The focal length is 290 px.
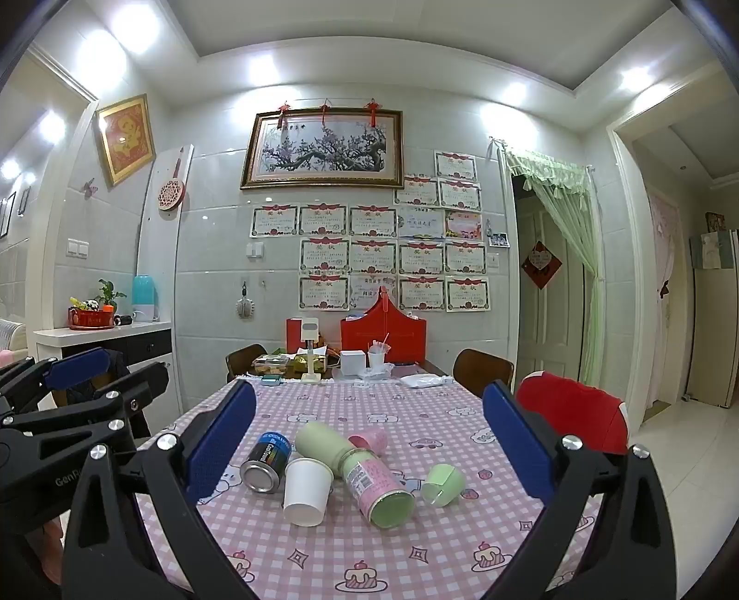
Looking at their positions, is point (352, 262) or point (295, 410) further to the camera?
point (352, 262)

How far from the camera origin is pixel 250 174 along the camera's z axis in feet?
4.99

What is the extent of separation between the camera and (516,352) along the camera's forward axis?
1.64 meters

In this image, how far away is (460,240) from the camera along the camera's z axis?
1.62m

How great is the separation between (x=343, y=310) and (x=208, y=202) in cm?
109.7

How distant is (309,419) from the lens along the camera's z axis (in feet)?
2.24

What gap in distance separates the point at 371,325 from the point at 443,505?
105.6 cm

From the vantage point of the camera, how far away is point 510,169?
63.40 inches

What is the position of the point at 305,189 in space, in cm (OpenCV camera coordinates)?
(-36.4, -65.5, 155.7)

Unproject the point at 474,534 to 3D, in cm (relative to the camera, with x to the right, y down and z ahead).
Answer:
(14.2, 31.0, 26.6)

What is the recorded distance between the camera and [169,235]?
146.6 cm

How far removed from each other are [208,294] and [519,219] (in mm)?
2640

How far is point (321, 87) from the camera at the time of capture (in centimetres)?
155.8

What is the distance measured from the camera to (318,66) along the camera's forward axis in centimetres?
139.2

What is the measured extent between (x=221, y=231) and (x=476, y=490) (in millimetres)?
1732

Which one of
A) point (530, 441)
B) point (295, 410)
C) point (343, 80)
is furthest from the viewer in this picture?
point (343, 80)

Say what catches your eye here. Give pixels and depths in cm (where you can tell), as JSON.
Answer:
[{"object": "pink cup", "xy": [368, 436], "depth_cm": 49.4}, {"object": "red bag", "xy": [384, 339]}, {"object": "blue can", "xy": [267, 466], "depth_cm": 35.9}, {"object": "green-and-pink canister", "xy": [370, 476], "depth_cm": 34.2}, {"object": "small green cup", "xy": [441, 484], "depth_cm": 33.3}, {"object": "red-covered chair", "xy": [572, 417], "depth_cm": 57.9}]

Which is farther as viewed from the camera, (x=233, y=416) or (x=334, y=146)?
(x=334, y=146)
